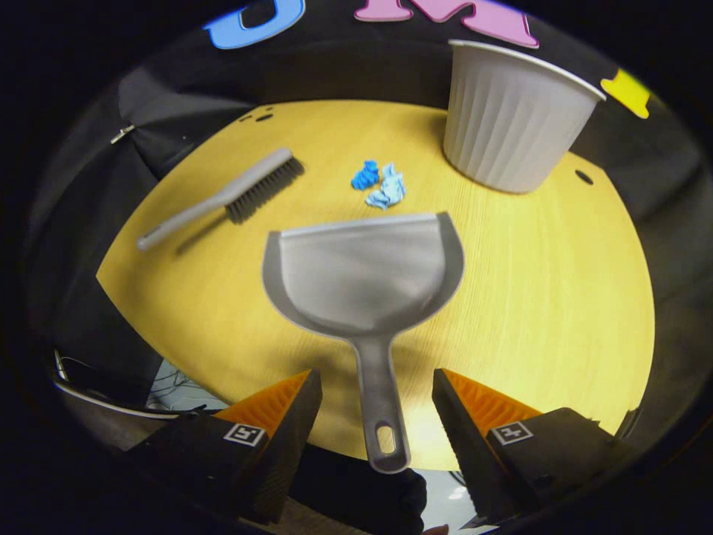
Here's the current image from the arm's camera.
Say the depth of the spot at pixel (481, 126). Measure in centimeters.
Answer:
21.2 cm
What depth does the camera see the spot at pixel (423, 261) at in centimeters?
Answer:
25.1 cm
Does the spot at pixel (246, 135) lie beyond 110 cm of the camera? (yes/no)
Answer:
No
Tell me the distance between the spot at pixel (246, 135) and the spot at pixel (391, 128). Measure in centimeters.
Answer:
39.6 cm
